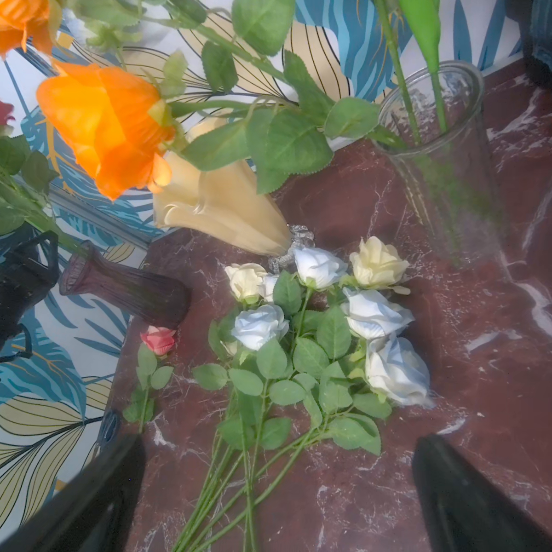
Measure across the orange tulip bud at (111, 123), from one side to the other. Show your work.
Real size: about 5.1 cm
Edges: (73, 151), (158, 91)
Apparent size = sqrt((158 - 73)^2 + (151 - 91)^2) = 104 px
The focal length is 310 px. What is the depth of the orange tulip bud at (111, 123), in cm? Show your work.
Distance = focal length * real size / apparent size = 310 * 5.1 / 104 = 15.2 cm
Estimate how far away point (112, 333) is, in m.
0.828
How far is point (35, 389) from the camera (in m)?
0.671
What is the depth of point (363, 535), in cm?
32.2
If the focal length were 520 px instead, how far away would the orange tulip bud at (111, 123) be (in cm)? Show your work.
Distance = focal length * real size / apparent size = 520 * 5.1 / 104 = 25.5 cm
